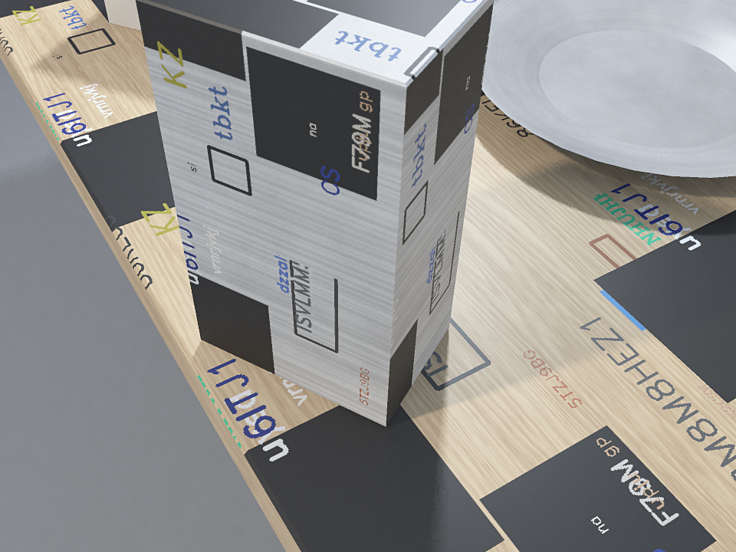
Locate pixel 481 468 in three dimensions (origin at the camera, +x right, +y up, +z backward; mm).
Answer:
(46, -78, -344)

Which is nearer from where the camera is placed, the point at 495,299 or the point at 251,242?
the point at 251,242

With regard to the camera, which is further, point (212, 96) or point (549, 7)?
point (549, 7)

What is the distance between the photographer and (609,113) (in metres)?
0.51

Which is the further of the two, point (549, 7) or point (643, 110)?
point (549, 7)

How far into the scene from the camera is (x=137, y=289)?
1.429 ft

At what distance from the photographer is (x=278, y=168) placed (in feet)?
0.93

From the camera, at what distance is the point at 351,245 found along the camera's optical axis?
29.1 centimetres

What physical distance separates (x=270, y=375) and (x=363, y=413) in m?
0.05

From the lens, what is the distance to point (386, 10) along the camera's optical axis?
263 mm

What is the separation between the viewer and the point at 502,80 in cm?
51.2

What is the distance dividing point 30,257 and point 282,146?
1.31m

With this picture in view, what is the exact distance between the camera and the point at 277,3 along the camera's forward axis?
0.868ft

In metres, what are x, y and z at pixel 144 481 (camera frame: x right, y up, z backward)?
(-0.308, -0.283, -1.169)

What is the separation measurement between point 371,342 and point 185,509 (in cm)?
90.3

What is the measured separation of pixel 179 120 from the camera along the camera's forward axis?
0.29 metres

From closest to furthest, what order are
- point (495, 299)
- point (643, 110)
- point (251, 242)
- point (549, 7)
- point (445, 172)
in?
point (445, 172), point (251, 242), point (495, 299), point (643, 110), point (549, 7)

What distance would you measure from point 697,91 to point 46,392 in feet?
3.45

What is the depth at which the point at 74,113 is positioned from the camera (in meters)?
0.51

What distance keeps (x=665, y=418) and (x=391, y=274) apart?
0.499ft

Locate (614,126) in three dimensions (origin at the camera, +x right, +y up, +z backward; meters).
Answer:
(0.145, 0.088, -0.500)

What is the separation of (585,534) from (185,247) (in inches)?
7.61

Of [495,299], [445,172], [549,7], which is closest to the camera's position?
[445,172]
